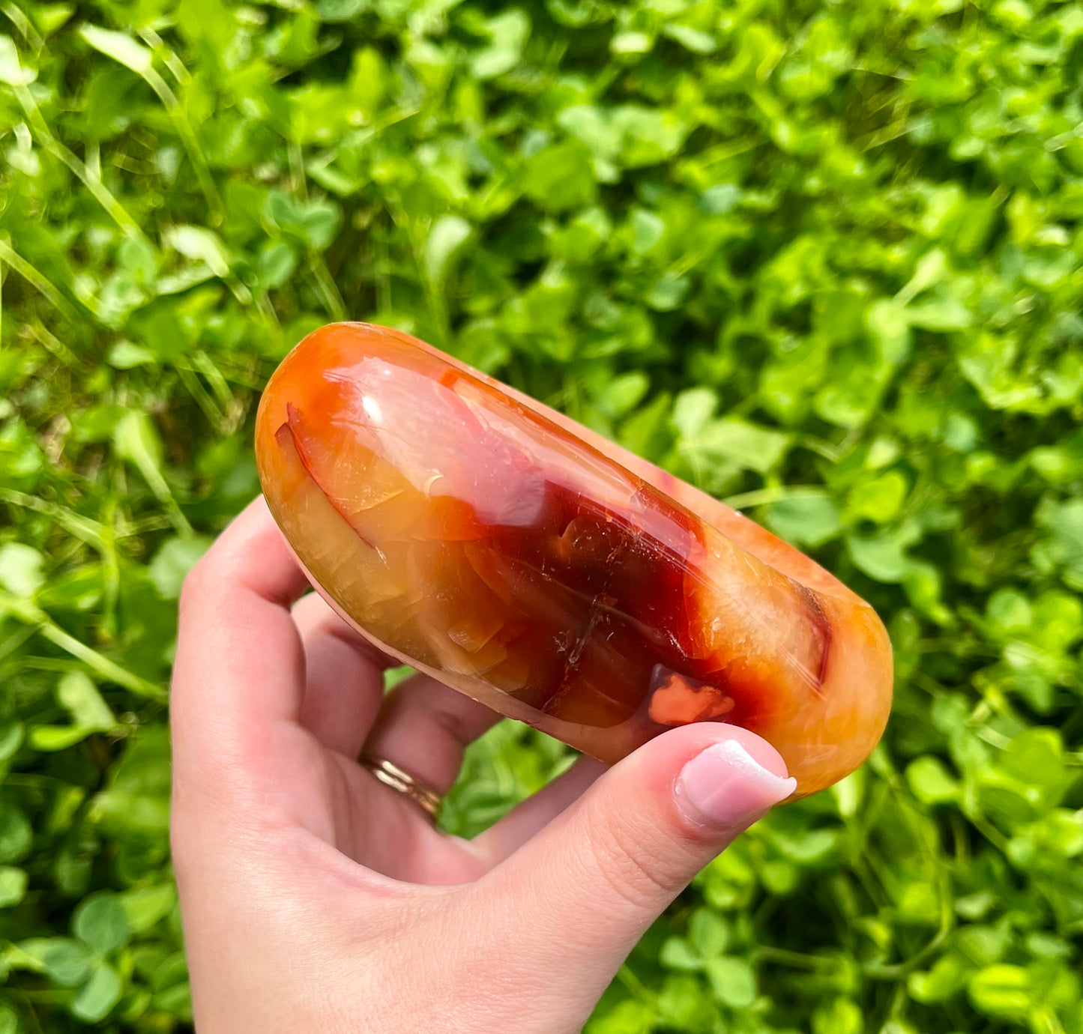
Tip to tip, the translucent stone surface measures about 3.2 inches.
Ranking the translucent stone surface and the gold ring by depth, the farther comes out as the gold ring.
